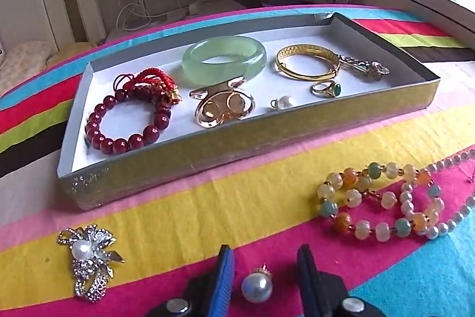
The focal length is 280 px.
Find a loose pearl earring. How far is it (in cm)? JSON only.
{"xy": [257, 288], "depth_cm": 11.3}
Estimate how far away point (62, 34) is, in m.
0.707
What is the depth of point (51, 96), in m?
0.242
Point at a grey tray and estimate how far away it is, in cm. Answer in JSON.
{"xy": [246, 134], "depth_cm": 15.4}
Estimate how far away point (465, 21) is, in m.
0.342
